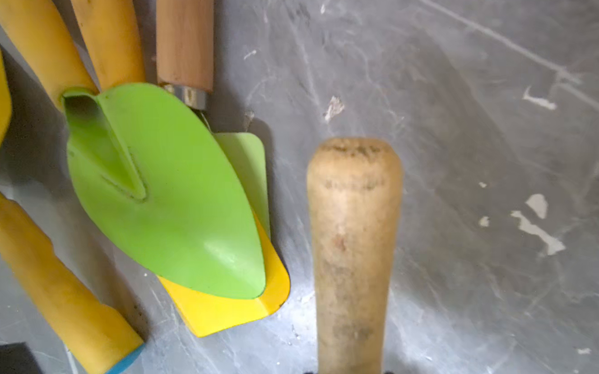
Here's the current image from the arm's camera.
<question>Measure how far point (7, 142) and point (231, 252) are from each other. I need it in mm. Leave out the unit.</question>
<answer>171</answer>
<question>What's the as-the-crow-flies distance from point (373, 242) to point (332, 253), in mm? Leave out the unit.</question>
<answer>9</answer>
<question>How much more depth does point (284, 175) have than point (429, 172), in mm? Leave out the unit.</question>
<answer>24</answer>
<question>Can you tell me whether point (231, 252) or point (7, 142) is closer to the camera?</question>
<answer>point (231, 252)</answer>
